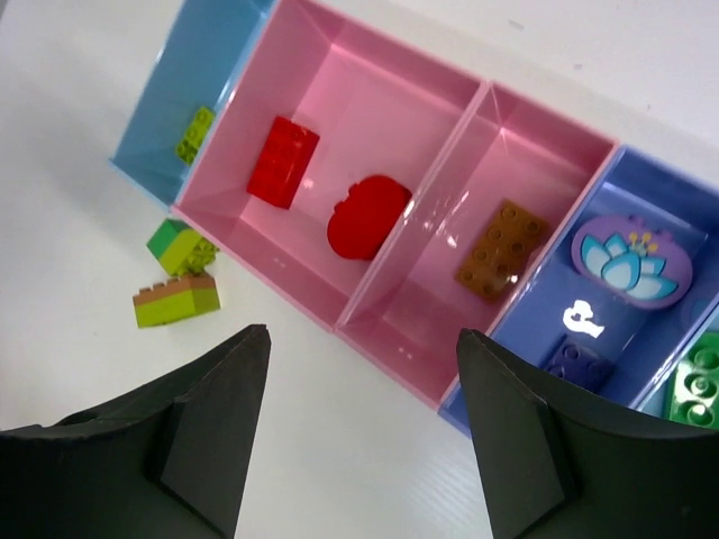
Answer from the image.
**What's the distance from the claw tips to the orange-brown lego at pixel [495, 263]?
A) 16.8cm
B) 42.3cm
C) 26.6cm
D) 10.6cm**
A

